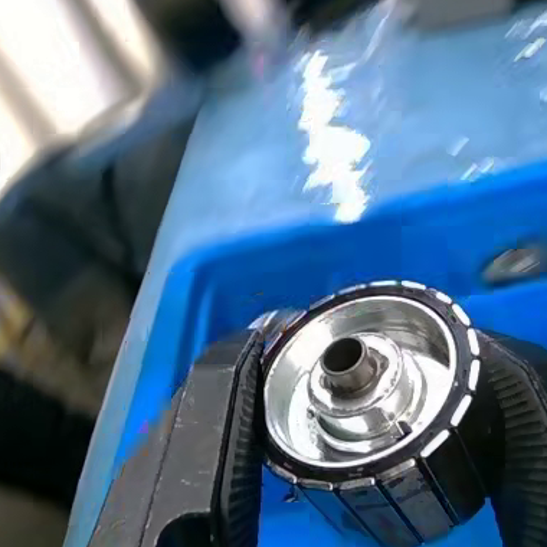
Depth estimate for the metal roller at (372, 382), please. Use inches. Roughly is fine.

3 inches

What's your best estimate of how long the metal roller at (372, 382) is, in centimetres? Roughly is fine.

4 centimetres

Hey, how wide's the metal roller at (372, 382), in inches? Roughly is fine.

1 inch

